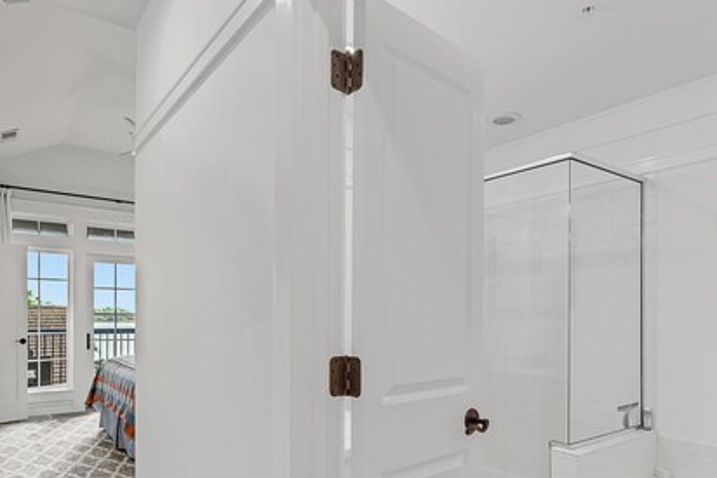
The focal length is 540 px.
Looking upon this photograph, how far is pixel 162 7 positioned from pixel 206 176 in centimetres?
97

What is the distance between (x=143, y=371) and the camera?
259cm

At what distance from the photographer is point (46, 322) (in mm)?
6128

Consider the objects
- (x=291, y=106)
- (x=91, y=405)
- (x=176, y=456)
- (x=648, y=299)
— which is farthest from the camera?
(x=91, y=405)

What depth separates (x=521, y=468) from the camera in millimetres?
3517

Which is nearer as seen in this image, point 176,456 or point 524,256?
point 176,456

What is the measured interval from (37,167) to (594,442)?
20.3ft

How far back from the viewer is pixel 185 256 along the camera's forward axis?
6.72 feet

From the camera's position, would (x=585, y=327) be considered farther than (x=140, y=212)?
Yes

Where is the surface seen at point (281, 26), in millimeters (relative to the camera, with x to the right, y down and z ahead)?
(-189, -512, 1345)

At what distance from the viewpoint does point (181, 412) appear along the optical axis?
2035mm

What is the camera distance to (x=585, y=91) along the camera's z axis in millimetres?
3249

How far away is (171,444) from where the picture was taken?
2.15 m

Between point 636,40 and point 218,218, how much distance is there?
2226mm

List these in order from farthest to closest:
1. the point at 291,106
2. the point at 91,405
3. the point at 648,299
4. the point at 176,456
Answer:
the point at 91,405 > the point at 648,299 > the point at 176,456 > the point at 291,106

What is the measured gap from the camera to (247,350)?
1498 millimetres

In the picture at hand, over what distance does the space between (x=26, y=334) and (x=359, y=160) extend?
596cm

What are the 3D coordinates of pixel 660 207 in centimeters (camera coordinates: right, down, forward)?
(177, -18, 324)

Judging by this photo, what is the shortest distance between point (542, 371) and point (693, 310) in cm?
92

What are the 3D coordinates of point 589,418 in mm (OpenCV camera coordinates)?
(1314, 1027, 3080)

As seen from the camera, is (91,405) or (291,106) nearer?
(291,106)

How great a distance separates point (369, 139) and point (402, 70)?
0.84 ft

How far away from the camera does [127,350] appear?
6.59 m
